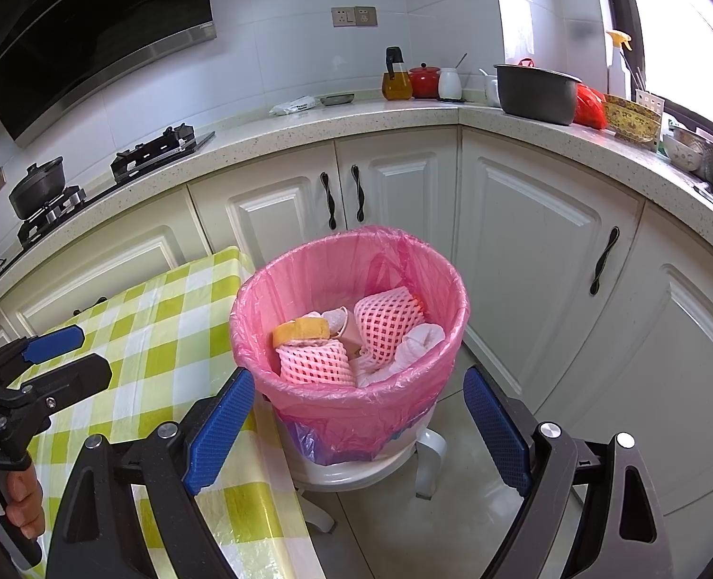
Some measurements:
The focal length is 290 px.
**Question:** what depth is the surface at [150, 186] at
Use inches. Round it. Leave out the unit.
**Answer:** 16

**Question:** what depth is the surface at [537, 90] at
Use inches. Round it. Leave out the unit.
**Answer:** 14

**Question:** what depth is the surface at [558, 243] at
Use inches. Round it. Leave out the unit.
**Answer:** 17

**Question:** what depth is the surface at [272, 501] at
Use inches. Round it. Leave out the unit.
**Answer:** 8

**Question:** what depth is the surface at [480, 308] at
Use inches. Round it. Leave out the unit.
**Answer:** 30

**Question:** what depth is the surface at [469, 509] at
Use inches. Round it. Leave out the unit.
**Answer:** 23

